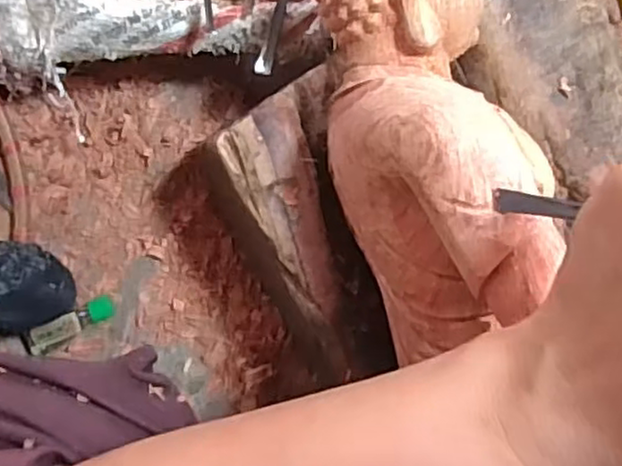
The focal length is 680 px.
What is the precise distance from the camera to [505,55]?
31.8 centimetres

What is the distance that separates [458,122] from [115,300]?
24.4 centimetres

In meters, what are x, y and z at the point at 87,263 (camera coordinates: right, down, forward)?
(-0.129, 0.016, 0.386)

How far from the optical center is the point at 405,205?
241mm

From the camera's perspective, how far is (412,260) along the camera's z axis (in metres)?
0.253

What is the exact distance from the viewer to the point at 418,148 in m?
0.223

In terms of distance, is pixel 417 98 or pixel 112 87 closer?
pixel 417 98

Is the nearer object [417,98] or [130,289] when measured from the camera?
[417,98]

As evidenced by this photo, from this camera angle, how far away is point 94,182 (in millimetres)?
382

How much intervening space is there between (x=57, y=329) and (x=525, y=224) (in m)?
0.268

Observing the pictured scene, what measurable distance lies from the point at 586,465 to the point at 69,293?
0.268 m

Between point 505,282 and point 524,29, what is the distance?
152mm

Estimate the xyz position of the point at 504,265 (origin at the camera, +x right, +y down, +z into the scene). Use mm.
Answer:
(60, 9, 219)

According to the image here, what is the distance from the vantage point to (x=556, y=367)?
181 mm

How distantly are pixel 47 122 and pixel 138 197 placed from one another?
2.61 inches

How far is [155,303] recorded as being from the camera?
1.293ft

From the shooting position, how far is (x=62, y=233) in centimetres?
38.2

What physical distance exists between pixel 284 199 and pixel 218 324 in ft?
0.422

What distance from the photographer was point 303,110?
0.322m

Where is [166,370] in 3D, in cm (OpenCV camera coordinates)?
(-8.4, 7.8, 39.7)
